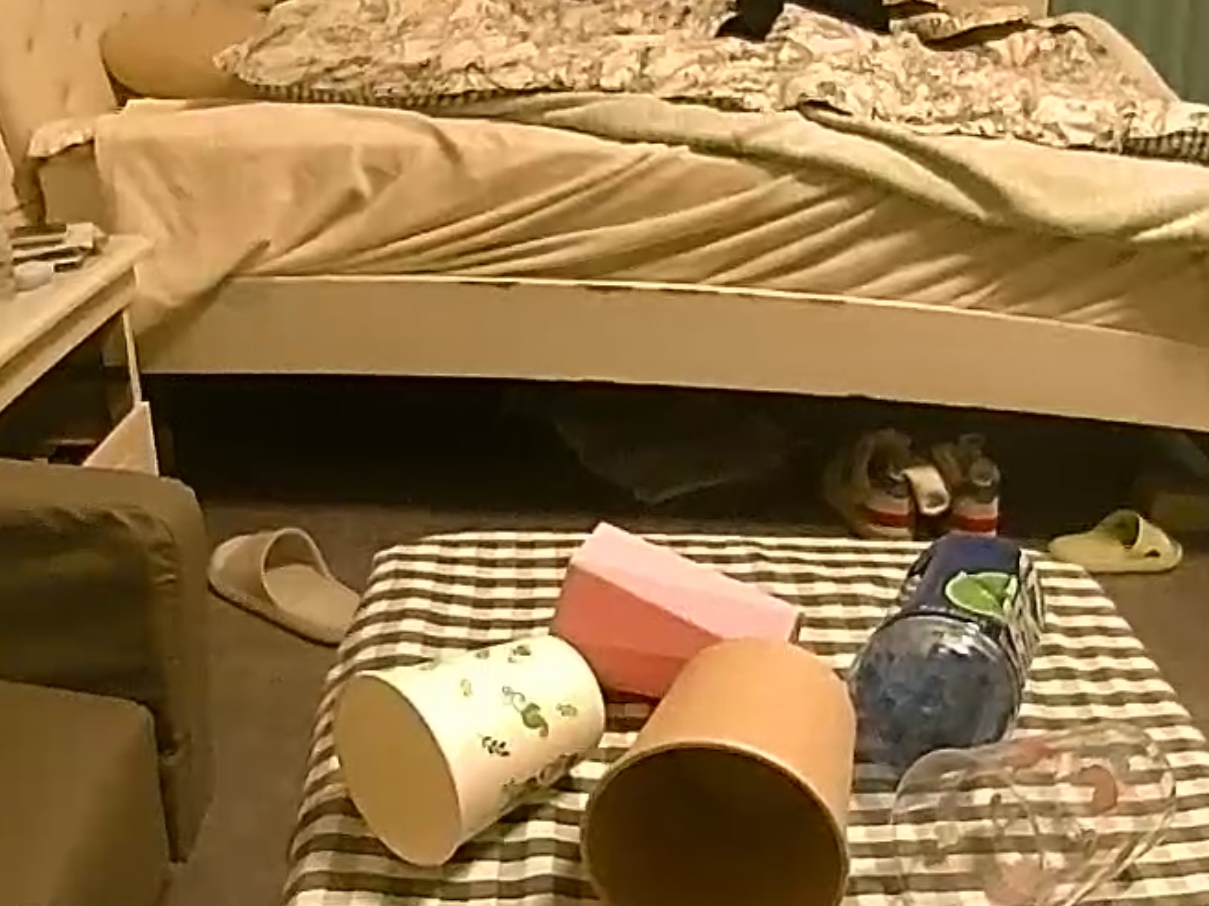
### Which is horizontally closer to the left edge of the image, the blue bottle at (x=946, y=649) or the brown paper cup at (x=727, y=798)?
the brown paper cup

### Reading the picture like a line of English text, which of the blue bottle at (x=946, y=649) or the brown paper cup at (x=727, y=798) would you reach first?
the brown paper cup

